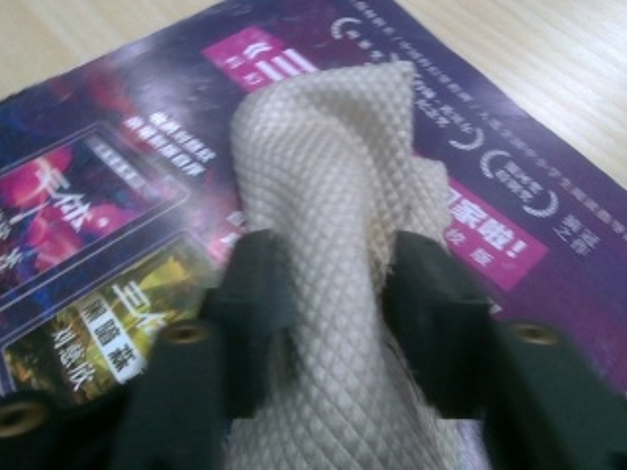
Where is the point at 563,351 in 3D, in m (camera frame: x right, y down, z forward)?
(0.037, 0.017, 0.065)

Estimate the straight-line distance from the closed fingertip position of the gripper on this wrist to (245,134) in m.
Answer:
0.043

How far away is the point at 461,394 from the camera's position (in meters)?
0.074

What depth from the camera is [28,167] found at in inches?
4.87

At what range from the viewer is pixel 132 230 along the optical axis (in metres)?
0.120

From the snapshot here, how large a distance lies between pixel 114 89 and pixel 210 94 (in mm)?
32

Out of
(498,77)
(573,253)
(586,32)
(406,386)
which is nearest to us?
(406,386)

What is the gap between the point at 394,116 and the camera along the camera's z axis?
11.2 centimetres

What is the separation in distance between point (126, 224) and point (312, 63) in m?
0.089

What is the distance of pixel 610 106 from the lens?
0.594ft

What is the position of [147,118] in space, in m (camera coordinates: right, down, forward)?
(-0.055, -0.038, 0.138)

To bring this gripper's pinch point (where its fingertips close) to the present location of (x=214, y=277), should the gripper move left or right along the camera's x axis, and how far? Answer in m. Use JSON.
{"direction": "left", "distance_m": 0.031}

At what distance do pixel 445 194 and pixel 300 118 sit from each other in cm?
5.1

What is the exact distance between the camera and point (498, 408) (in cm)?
6.5

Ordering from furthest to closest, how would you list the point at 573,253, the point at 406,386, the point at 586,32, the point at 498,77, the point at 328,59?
the point at 586,32 > the point at 498,77 > the point at 328,59 > the point at 573,253 > the point at 406,386

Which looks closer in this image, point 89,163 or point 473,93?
point 89,163

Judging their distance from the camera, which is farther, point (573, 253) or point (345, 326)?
point (573, 253)

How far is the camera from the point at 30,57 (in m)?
0.152

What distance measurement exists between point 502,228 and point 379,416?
8.5 cm

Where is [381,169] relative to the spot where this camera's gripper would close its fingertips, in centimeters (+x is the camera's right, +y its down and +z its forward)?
(1.4, -2.4, 0.0)

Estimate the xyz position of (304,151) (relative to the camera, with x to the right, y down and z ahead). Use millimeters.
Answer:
(-2, -21, 107)

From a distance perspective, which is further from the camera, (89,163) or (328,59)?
(328,59)

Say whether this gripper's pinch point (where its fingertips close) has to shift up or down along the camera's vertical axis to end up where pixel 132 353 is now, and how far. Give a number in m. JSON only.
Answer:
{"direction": "down", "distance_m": 0.023}

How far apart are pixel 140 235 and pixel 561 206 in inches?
5.32

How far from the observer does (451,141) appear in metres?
0.151

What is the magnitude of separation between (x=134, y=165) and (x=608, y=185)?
0.525ft

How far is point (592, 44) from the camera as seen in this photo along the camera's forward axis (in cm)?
19.9
